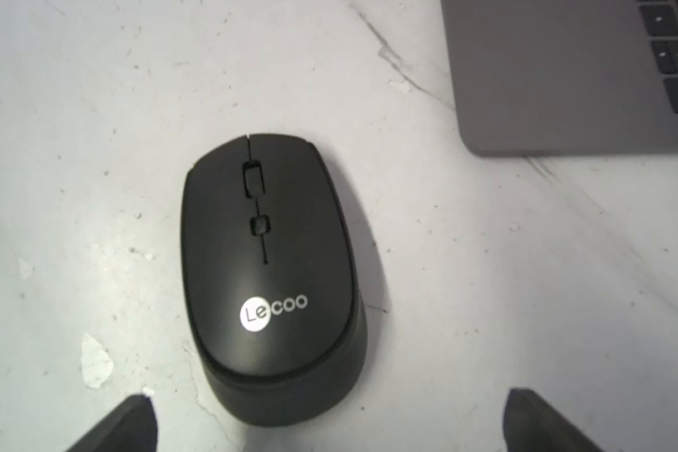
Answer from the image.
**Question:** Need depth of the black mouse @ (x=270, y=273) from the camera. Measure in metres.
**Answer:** 0.120

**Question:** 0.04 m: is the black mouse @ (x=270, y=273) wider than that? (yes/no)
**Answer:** yes

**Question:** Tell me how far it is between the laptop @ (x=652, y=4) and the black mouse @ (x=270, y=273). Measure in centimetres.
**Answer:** 21.8

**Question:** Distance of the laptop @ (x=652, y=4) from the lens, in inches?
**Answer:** 7.2

